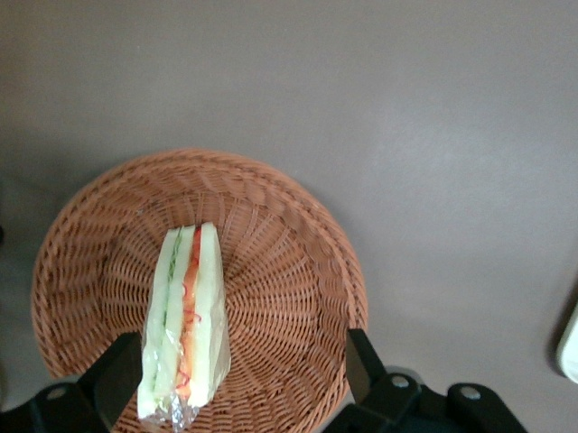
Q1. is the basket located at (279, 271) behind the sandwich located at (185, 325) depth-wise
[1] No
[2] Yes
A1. 2

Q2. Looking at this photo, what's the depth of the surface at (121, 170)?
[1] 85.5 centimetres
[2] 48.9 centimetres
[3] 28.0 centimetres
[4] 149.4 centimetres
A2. 3

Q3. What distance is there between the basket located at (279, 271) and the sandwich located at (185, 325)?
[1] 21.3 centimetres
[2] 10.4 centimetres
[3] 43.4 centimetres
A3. 2

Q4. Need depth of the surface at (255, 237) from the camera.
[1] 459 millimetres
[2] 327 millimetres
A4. 2

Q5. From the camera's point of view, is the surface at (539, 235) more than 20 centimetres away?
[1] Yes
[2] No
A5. 1

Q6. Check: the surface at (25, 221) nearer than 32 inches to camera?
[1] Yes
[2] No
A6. 1

